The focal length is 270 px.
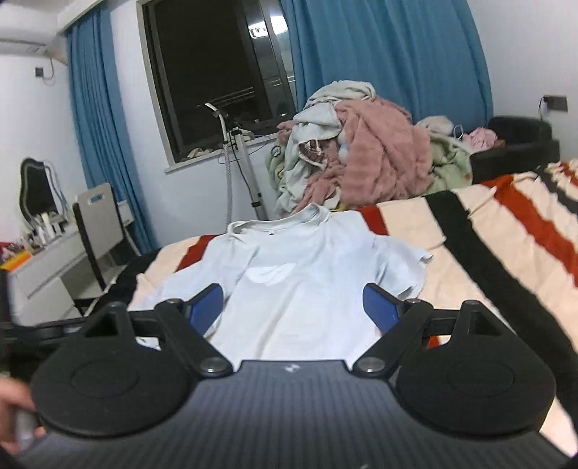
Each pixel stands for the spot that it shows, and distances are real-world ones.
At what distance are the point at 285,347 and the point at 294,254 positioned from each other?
9.33 inches

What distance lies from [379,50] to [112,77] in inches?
75.11

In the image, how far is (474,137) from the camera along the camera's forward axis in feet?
4.007

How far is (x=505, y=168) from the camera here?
0.936 meters

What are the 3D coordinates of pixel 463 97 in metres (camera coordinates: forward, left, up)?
(1.454, -1.188, 0.895)

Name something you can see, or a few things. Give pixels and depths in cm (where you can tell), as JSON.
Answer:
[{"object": "white T-shirt", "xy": [300, 281], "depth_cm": 45.0}, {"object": "garment steamer stand", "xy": [246, 160], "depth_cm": 141.5}, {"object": "striped bed blanket", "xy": [506, 253], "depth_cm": 38.6}, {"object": "black armchair", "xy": [520, 144]}]

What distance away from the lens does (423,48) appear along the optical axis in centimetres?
135.1

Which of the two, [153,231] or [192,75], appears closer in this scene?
[192,75]

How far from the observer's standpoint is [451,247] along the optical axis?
459 mm

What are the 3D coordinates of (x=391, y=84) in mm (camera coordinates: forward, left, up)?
(1473, -622, 903)

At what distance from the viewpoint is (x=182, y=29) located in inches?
57.93

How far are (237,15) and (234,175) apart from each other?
47.49 inches

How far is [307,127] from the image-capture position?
47.64 inches

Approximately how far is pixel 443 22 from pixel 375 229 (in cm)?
179.8

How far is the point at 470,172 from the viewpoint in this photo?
1.037 m

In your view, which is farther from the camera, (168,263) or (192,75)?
(192,75)

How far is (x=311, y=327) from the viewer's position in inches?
13.81

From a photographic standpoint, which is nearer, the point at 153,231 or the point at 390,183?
the point at 390,183
